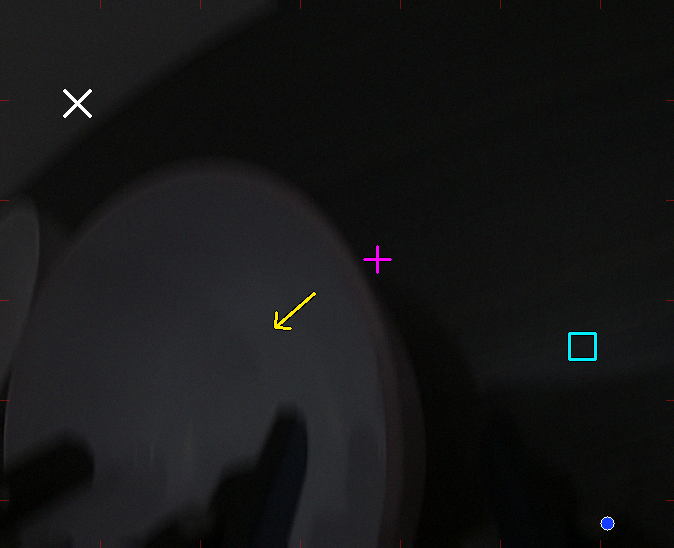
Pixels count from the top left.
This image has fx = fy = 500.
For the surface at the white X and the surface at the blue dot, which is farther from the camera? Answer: The surface at the white X.
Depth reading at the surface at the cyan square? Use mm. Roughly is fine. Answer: 145 millimeters.
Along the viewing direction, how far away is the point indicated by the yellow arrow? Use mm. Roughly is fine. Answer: 168 millimeters.
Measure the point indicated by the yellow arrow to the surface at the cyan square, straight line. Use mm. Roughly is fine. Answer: 101 millimeters.
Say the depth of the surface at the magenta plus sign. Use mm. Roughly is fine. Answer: 190 millimeters.
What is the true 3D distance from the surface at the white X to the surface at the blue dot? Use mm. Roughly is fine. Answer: 400 millimeters.
